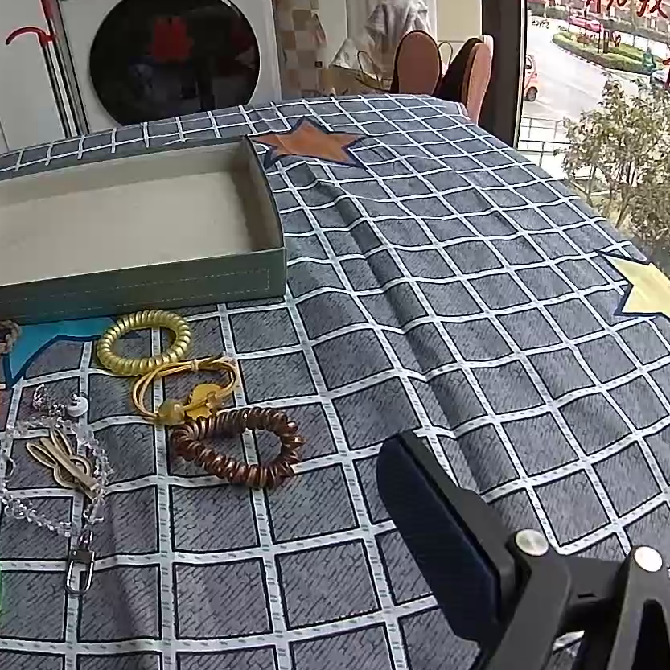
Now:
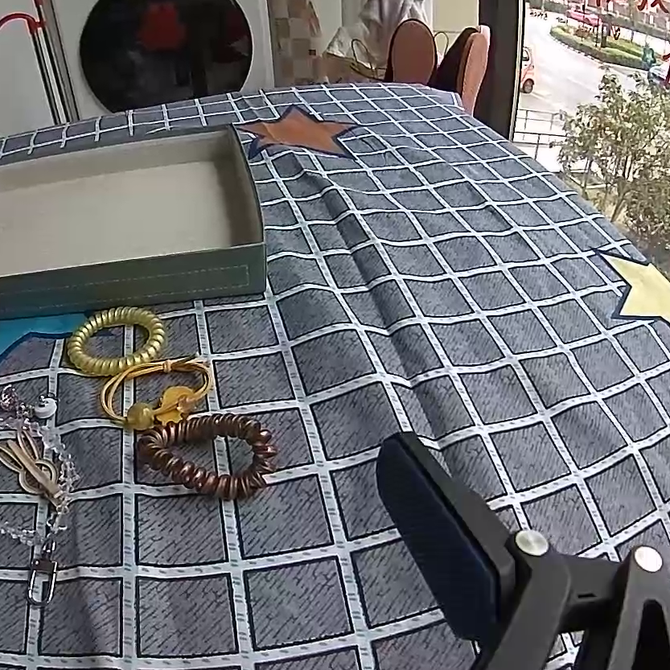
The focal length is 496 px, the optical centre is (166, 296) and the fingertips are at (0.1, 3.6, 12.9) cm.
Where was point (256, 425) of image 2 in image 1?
[283, 417]
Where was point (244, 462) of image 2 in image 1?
[272, 453]
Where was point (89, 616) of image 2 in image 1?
[127, 602]
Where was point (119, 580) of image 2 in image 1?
[156, 566]
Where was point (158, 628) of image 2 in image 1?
[195, 611]
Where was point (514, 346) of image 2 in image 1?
[521, 342]
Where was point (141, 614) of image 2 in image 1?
[179, 598]
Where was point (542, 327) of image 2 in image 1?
[548, 324]
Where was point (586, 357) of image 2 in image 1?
[591, 351]
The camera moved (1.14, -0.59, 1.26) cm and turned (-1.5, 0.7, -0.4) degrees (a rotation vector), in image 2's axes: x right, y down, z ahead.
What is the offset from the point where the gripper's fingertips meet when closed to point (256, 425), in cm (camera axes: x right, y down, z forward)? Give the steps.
In image 1: (283, 417)
Lens distortion: small
With the camera's turn undone = (283, 417) rotated by (1.5, -0.7, 0.4) degrees = (275, 404)
Shift in y = 404 - 425 = -21 px
Pixels from centre = 404 - 296 = 108 px
Depth = (focal length * move down - pixels from centre * move ahead) / shift = (496 * (-0.59) - 108 * 1.26) / (-21) = (-292.64 - 136.08) / (-21) = -428.72 / (-21) = 20.4 cm
Right of the camera: about 3.8 cm
Down from the camera: about 5.5 cm
Offset = (right, down, depth) - fingertips = (3.8, 5.5, 20.4) - (0.1, 3.6, 12.9) = (3.7, 1.9, 7.5) cm
Is that point where the fingertips would close? no
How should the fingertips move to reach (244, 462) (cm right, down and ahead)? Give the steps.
In image 1: (272, 453)
Lens distortion: small
With the camera's turn undone = (272, 453) rotated by (1.5, -0.7, 0.4) degrees = (264, 439)
Shift in y = 439 - 462 = -23 px
Pixels from centre = 439 - 296 = 143 px
Depth = (focal length * move down - pixels from centre * move ahead) / shift = (496 * (-0.59) - 143 * 1.26) / (-23) = (-292.64 - 180.18) / (-23) = -472.82 / (-23) = 20.6 cm
Right of the camera: about 3.4 cm
Down from the camera: about 7.2 cm
Offset = (right, down, depth) - fingertips = (3.4, 7.2, 20.6) - (0.1, 3.6, 12.9) = (3.3, 3.6, 7.7) cm
Is that point where the fingertips would close? no
